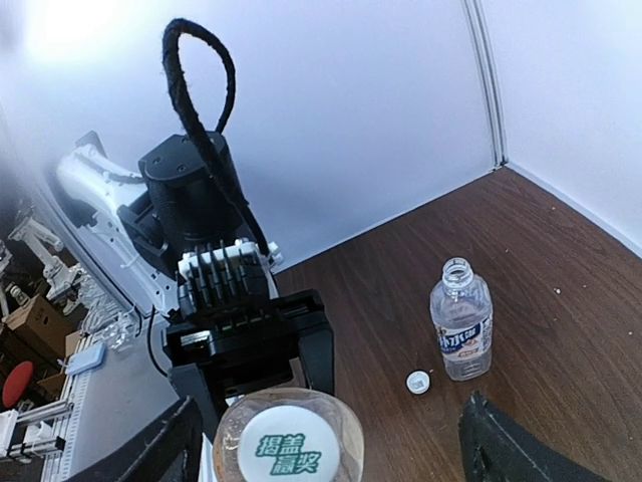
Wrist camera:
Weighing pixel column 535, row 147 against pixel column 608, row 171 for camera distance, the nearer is pixel column 608, row 171.
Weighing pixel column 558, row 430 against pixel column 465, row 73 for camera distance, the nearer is pixel column 558, row 430.
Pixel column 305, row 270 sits 28.0 in from the camera.
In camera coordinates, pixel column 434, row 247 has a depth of 24.5 in.
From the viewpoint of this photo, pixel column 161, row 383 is 23.2 in away.
